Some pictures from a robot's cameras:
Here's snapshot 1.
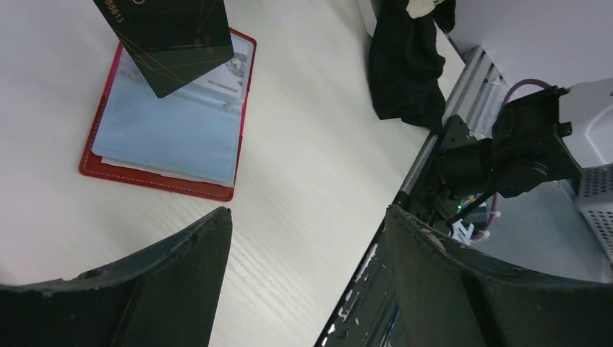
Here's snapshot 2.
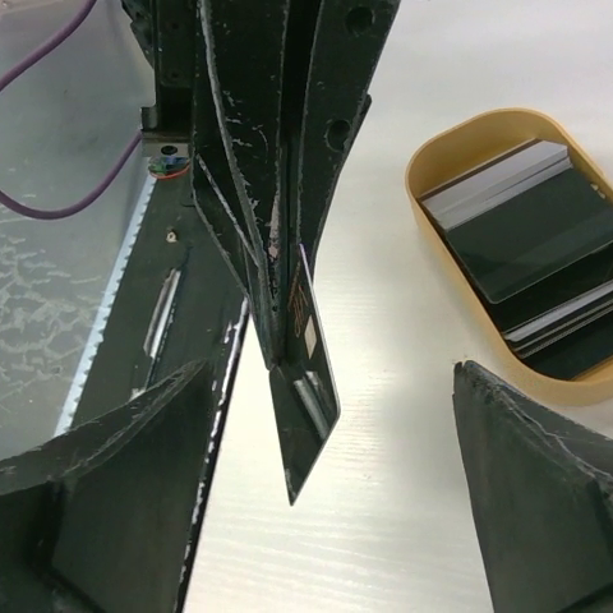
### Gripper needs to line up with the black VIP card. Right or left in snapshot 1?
Left.

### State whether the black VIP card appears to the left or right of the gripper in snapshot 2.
Right.

